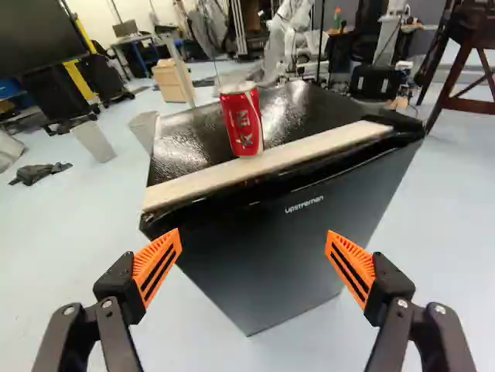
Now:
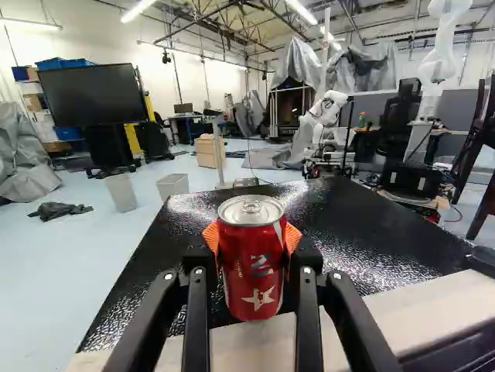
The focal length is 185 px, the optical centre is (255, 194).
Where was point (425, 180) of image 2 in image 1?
[387, 81]
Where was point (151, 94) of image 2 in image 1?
[82, 16]
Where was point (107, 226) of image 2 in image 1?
[95, 177]
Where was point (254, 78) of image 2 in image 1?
out of view
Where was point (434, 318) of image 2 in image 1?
[329, 142]
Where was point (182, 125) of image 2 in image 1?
[130, 53]
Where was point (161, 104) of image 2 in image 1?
[97, 28]
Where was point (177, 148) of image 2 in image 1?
[134, 84]
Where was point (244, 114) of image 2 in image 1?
[203, 26]
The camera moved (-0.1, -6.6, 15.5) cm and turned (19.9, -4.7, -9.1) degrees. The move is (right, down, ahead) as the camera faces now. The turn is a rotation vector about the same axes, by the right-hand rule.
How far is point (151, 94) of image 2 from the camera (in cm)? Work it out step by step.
In image 1: (82, 16)
Lens distortion: too large to triangulate
Depth by eye ≈ 581.6 cm
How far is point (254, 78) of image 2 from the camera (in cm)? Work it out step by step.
In image 1: out of view, so can't triangulate
Depth by eye ≈ 798.8 cm
